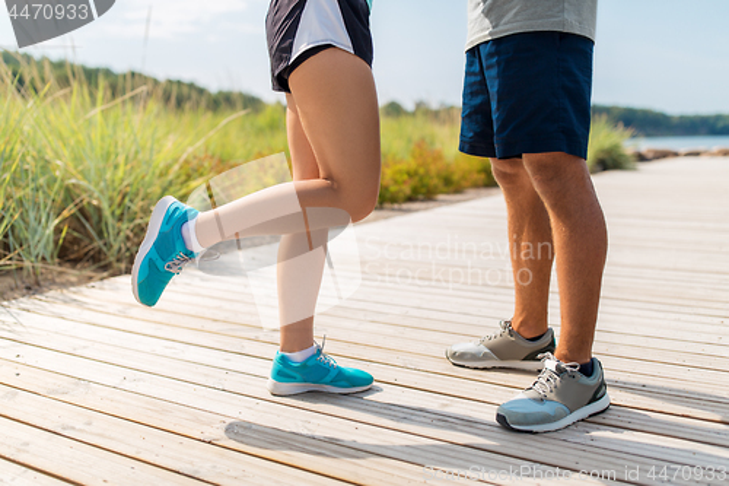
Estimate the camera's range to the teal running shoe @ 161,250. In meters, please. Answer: 1.95 m
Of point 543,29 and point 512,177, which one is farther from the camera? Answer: point 512,177
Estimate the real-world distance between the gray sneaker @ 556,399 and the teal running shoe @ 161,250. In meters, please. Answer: 0.94 m
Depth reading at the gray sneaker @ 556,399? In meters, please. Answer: 1.95 m
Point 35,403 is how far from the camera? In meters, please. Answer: 2.04 m
